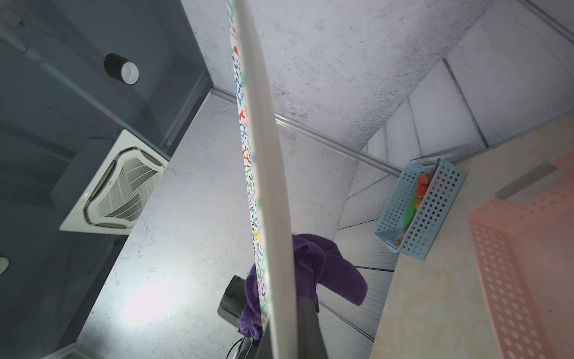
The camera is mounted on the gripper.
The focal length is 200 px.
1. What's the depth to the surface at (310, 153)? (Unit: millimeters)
789mm
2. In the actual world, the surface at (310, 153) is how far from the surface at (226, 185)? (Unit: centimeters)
34.3cm
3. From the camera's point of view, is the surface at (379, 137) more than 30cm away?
yep
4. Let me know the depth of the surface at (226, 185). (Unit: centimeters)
73.9cm
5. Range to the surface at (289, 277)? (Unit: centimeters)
7.4cm
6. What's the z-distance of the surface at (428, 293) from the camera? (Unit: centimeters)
50.9cm
